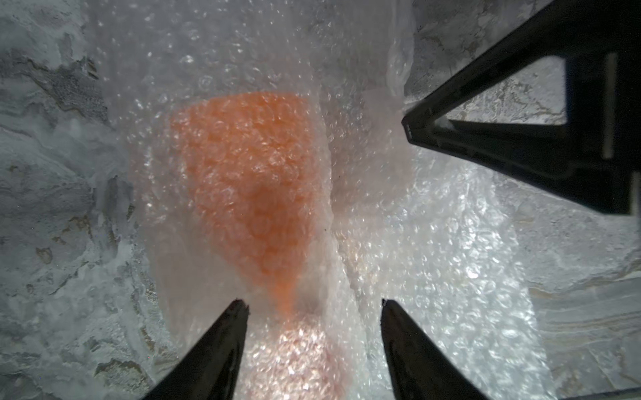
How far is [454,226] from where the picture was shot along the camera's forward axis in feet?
0.62

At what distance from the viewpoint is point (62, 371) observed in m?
0.21

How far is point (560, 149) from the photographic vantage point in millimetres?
80

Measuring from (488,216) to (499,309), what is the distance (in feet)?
0.25

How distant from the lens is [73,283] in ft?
0.66

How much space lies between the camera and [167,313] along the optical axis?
200 millimetres

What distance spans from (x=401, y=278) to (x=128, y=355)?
25.4 centimetres

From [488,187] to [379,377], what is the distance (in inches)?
7.10

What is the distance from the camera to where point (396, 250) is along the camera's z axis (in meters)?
0.19

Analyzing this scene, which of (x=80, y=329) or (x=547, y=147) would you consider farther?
(x=80, y=329)

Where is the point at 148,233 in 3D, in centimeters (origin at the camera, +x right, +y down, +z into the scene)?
(-14.5, 3.5, 19.4)

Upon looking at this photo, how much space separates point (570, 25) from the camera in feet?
0.20

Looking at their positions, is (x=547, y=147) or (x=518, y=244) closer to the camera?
(x=547, y=147)

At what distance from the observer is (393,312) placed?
0.09 m

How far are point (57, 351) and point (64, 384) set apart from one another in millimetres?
30

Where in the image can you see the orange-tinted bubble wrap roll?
[249, 193]

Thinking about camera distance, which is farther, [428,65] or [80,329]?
[80,329]

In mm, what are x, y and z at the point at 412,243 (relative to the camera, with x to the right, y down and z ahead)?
(82, 42, 191)
